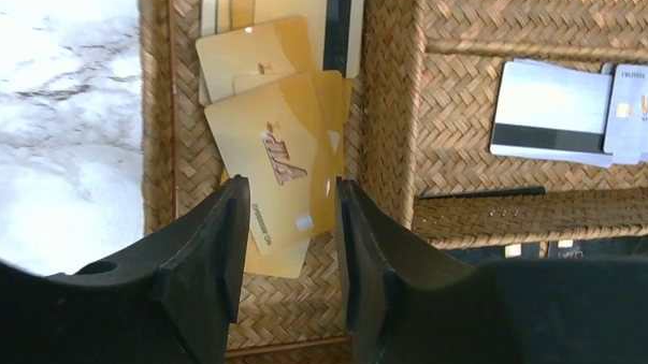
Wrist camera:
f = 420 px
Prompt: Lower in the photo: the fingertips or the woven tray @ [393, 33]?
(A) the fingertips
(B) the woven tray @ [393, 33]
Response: (A)

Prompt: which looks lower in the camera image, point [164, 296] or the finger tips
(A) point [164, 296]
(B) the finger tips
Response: (A)

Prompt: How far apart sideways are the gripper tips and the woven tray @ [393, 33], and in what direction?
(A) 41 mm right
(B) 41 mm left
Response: (A)

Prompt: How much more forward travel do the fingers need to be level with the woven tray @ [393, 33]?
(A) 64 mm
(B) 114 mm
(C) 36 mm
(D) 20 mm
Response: (A)

